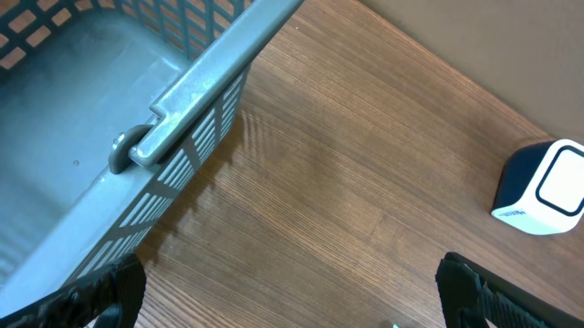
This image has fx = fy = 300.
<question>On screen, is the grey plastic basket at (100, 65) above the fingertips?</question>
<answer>Yes.</answer>
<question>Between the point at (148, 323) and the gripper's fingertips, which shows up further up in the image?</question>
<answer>In the image, the gripper's fingertips appear further up.</answer>
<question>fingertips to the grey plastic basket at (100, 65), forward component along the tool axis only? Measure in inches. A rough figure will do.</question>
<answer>Close to 12 inches.</answer>
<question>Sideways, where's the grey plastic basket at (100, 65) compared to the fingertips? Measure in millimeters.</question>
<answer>My estimate is 235 millimeters to the left.</answer>
